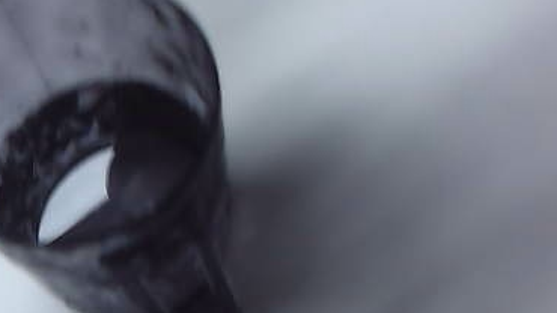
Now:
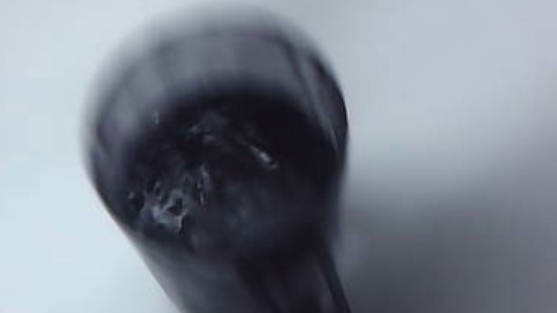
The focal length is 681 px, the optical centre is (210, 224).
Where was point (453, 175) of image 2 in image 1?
[344, 135]
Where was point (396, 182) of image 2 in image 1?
[286, 147]
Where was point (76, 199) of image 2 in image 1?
out of view
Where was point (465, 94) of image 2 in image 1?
[352, 48]
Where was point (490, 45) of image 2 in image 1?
out of view
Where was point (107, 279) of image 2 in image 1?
out of view
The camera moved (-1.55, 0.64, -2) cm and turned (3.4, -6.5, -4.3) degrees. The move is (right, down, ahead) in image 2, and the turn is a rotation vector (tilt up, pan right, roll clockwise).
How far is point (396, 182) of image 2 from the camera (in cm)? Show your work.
Same point in image 1: (286, 147)
Lens distortion: small
Without the rotation = (286, 147) rotated by (-3.4, 6.5, 4.3) degrees = (369, 196)
Disparity in x = 369 - 396 = -27 px
Pixels from centre = 369 - 210 = 159 px
Depth = (focal length * move right - pixels from centre * move ahead) / disparity = (681 * (-1.55) - 159 * (-2)) / (-27) = (-1055.55 - (-318)) / (-27) = -737.55 / (-27) = 27.3 cm
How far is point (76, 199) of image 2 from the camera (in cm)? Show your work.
Same point in image 1: out of view, so can't triangulate
Depth ~ 30.3 cm
